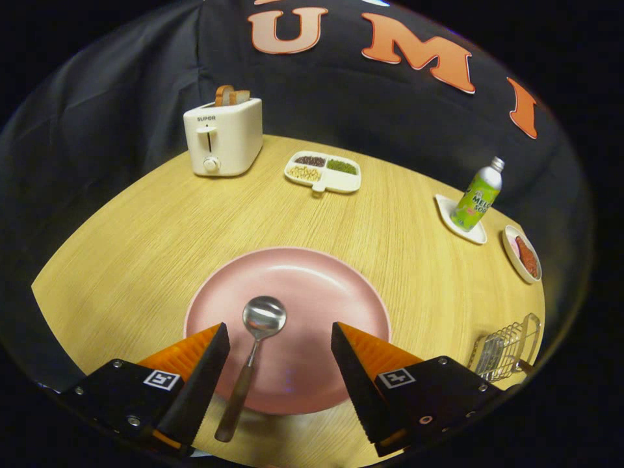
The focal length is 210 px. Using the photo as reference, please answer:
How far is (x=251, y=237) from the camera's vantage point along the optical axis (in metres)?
0.294

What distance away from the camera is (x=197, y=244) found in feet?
0.885

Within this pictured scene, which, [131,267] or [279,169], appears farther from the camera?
[279,169]

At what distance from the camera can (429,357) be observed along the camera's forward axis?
195 millimetres

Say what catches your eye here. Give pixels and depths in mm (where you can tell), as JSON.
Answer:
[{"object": "wire holder", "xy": [507, 348]}, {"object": "pink plate", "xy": [343, 306], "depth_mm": 224}]

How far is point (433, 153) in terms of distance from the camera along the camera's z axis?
1.978 feet

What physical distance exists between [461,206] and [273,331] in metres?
0.462

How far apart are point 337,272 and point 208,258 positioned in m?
0.165

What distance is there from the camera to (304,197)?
0.391 metres

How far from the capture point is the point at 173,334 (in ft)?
0.557

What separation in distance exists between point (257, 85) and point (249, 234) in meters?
0.759

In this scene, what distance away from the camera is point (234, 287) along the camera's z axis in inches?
8.45

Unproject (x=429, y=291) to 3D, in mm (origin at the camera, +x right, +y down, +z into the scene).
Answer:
(178, 93, 272)

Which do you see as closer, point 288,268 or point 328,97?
point 288,268

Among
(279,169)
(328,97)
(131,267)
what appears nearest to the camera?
(131,267)

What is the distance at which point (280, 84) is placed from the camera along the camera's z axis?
0.597m

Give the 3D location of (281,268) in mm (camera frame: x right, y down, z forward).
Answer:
(-34, 46, 242)

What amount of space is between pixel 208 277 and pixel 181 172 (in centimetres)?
36.7
